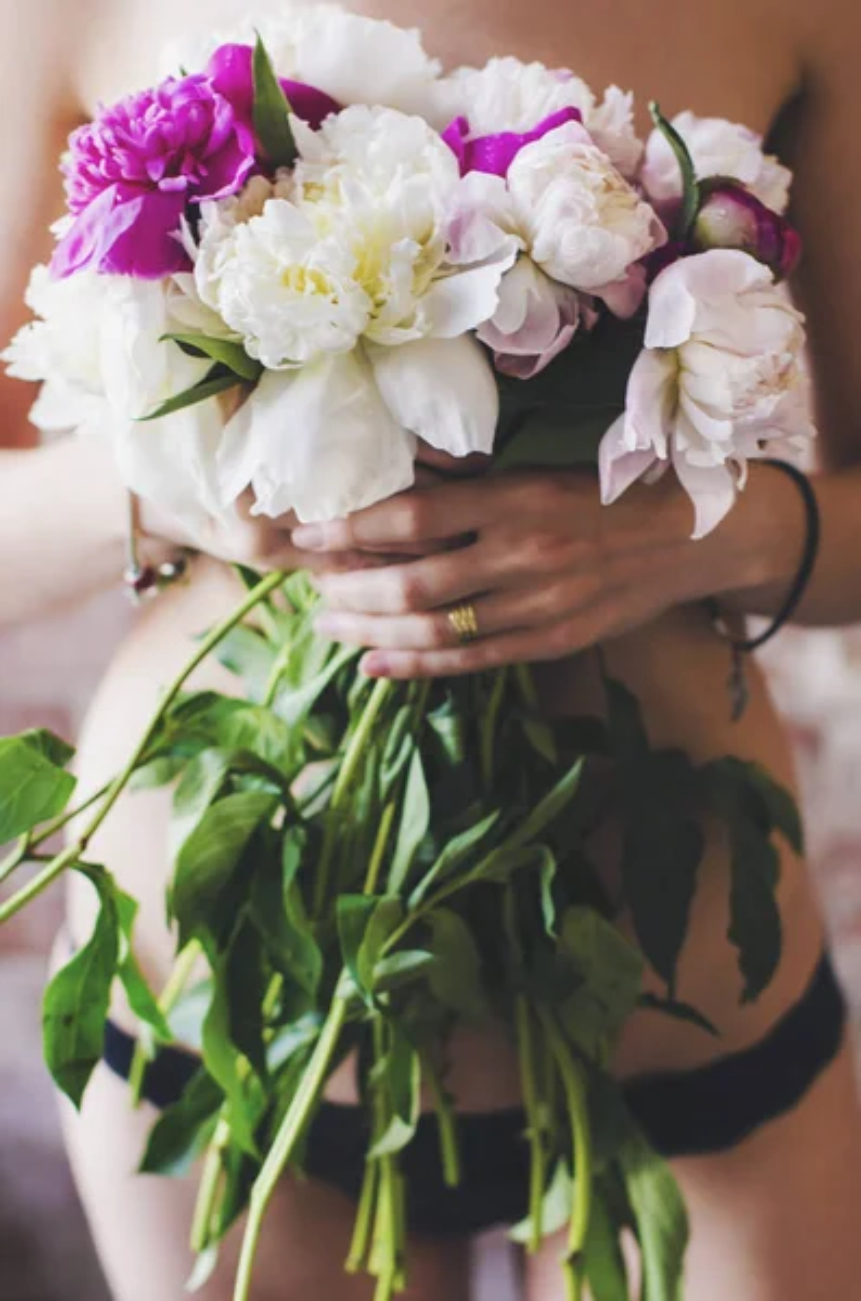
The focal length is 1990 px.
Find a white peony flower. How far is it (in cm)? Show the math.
Position in the image: (348, 248)
Edges: (213, 308), (458, 189)
Apparent span = √((458 − 213)² + (308 − 189)²) = 272 px
Physical span ≈ 9.3 cm
Distance from the camera = focal length × physical span ÷ apparent span = 1990 × 9.3 ÷ 272 = 68.0 cm
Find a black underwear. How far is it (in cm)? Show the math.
Position in the image: (502, 1139)
Edges: (157, 1106), (814, 1080)
Apparent span = √((814 − 157)² + (1106 − 1080)²) = 658 px
Physical span ≈ 30.4 cm
Distance from the camera = focal length × physical span ÷ apparent span = 1990 × 30.4 ÷ 658 = 91.9 cm
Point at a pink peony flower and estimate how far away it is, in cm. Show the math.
Position in the image: (163, 165)
Edges: (53, 269), (296, 83)
Apparent span = √((296 − 53)² + (269 − 83)²) = 306 px
Physical span ≈ 10.5 cm
Distance from the camera = focal length × physical span ÷ apparent span = 1990 × 10.5 ÷ 306 = 68.3 cm
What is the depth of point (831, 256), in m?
0.941
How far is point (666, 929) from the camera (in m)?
0.862
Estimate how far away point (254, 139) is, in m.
0.695
